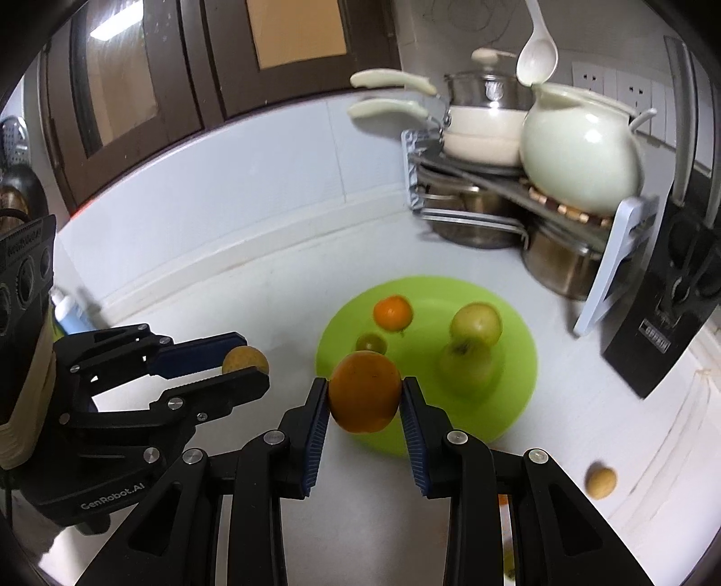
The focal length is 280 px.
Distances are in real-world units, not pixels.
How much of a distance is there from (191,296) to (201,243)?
9.7cm

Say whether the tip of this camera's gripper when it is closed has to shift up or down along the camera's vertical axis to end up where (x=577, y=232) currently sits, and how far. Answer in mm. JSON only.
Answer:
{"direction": "up", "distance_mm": 111}

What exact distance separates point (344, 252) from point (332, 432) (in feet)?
0.975

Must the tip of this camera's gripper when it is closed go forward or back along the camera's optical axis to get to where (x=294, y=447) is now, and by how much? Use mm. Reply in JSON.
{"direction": "back", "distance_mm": 55}

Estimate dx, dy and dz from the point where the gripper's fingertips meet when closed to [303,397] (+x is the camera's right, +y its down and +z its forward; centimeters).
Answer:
(-6.2, 5.0, 13.2)

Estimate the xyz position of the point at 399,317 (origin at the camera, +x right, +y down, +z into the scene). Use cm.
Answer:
(3.5, 0.8, 28.0)

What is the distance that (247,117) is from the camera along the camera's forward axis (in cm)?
35.4

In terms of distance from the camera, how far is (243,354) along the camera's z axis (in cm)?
13.3

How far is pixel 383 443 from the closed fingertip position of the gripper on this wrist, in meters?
0.099

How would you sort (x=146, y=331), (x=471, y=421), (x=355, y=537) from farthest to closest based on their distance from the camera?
1. (x=471, y=421)
2. (x=355, y=537)
3. (x=146, y=331)

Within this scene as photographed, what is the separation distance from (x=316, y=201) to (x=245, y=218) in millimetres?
131

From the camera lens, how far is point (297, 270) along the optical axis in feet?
1.407

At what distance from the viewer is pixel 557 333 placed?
266mm

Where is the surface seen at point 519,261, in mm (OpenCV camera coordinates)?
(235, -74, 370)

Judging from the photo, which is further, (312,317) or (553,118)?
(312,317)

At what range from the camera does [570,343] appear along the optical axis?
25.2 centimetres

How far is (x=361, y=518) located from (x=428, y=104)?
0.517 meters

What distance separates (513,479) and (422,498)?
151mm

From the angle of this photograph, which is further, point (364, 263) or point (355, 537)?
point (364, 263)

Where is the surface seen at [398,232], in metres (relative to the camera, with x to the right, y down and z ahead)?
(0.059, -0.135, 0.472)

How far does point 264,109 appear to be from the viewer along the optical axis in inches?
14.59

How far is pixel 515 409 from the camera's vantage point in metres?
0.198

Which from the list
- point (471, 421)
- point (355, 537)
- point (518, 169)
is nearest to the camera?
point (355, 537)

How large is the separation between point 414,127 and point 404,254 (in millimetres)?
257

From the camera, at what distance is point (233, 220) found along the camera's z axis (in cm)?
43.5

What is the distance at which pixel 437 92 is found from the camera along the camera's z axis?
328 mm

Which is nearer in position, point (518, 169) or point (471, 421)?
point (471, 421)
